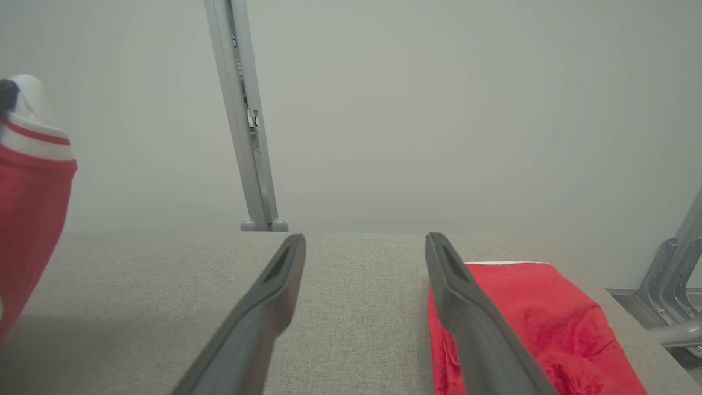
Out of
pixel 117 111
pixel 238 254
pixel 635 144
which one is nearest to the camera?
pixel 238 254

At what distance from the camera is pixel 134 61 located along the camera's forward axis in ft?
2.039

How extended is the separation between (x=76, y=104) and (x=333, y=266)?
0.721 metres

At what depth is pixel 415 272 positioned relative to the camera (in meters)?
0.339

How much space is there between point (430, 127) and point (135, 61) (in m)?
0.612

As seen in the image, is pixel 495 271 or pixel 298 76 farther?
pixel 298 76

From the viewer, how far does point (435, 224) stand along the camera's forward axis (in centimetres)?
71.3

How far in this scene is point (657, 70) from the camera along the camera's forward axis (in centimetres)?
54.1

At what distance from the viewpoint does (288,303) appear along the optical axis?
0.082 meters

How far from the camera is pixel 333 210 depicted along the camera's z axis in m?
0.728

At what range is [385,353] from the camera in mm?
236

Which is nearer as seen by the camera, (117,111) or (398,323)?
(398,323)

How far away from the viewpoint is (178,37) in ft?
1.960

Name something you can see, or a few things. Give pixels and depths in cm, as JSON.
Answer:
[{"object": "metal post", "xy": [240, 101], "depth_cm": 64.3}]

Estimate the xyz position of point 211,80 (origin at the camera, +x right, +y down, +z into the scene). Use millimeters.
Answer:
(-283, -236, 625)

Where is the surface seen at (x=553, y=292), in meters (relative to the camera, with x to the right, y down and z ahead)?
(0.174, 0.081, 0.245)

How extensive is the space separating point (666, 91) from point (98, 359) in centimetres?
94.3

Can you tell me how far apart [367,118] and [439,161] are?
0.182 metres
